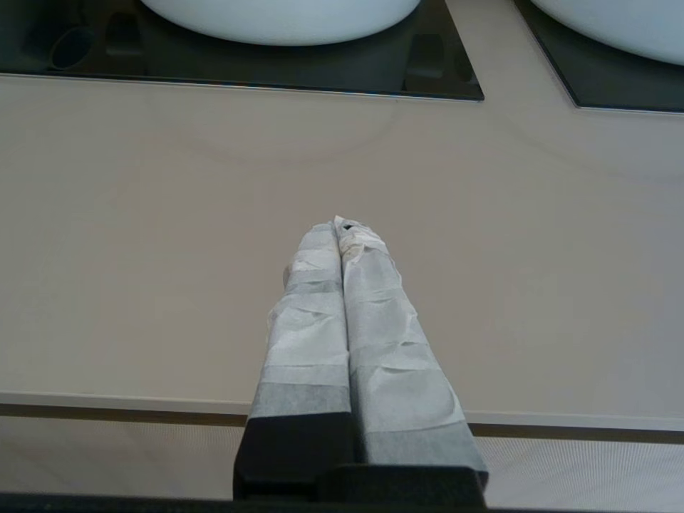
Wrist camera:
Of the spot at column 215, row 96 and the spot at column 485, row 272, which lies nearer to the camera?
=> The spot at column 485, row 272
Estimate depth: the spot at column 519, row 59.
=> 408 millimetres
How far off is the spot at column 478, row 192 from the spot at column 576, row 474?
=> 167 millimetres
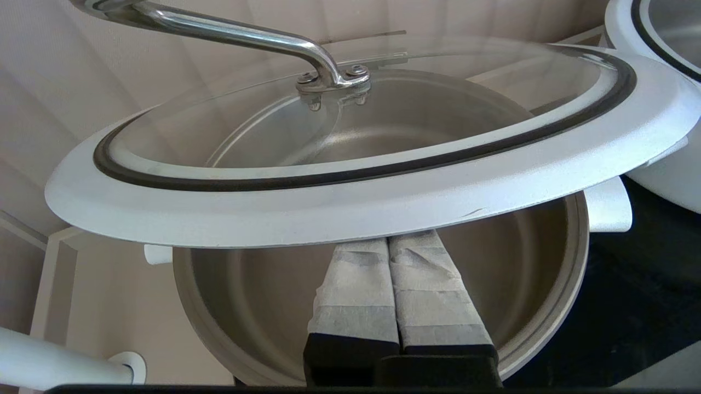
Estimate depth: the spot at column 12, row 300.
=> 394 millimetres
How far off is the spot at column 58, row 16 from the spot at column 22, row 297?
=> 312 millimetres
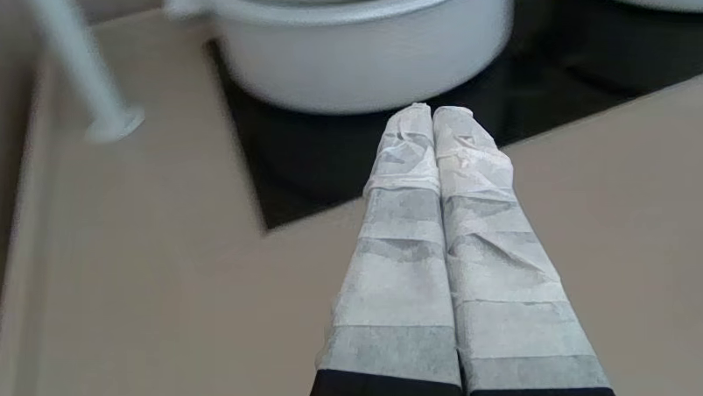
Estimate depth: the spot at column 65, row 388.
=> 403 millimetres
How far off is the spot at column 238, row 192 from the spot at column 168, row 357?
=> 157 millimetres
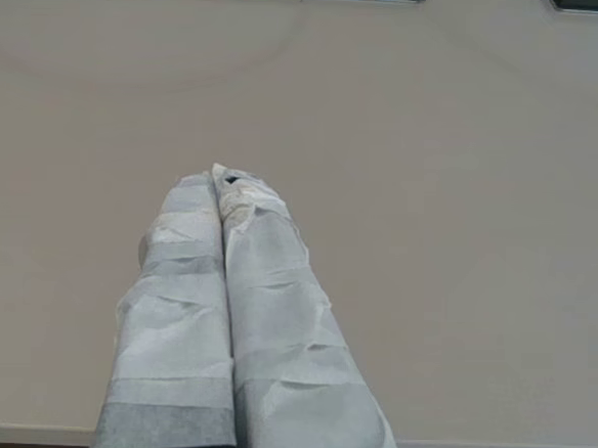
Estimate depth: the spot at column 429, row 100.
=> 327 millimetres
How far off is the spot at column 458, row 232 from the spot at column 325, row 147?
=> 65 millimetres
